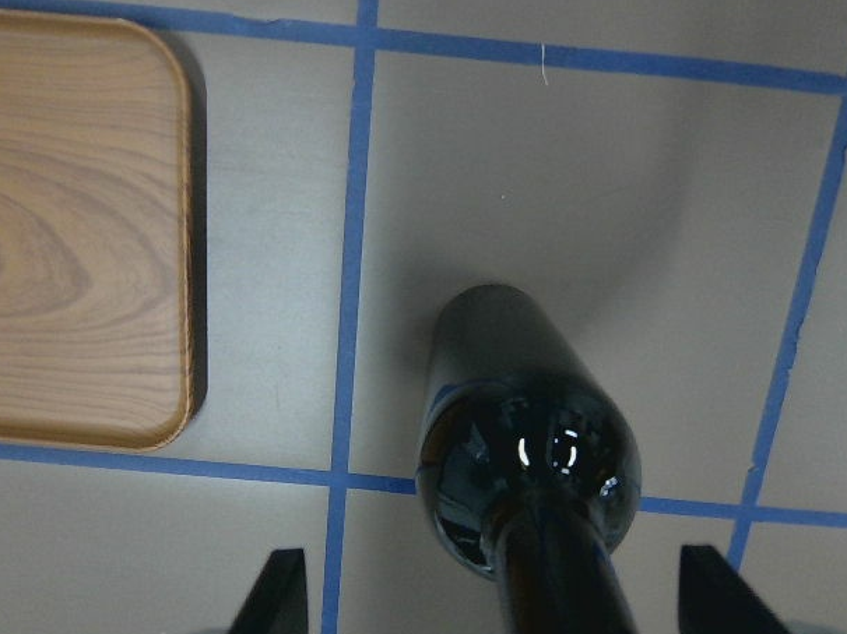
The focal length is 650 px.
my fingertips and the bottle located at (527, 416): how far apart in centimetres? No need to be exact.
5 cm.
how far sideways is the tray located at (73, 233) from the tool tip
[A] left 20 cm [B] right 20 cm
A
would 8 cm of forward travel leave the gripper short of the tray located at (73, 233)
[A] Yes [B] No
A
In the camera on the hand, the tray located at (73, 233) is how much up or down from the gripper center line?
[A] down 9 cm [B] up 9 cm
B
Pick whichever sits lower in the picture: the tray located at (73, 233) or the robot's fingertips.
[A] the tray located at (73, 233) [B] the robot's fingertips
B
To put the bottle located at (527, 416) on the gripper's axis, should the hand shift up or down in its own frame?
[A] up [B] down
A
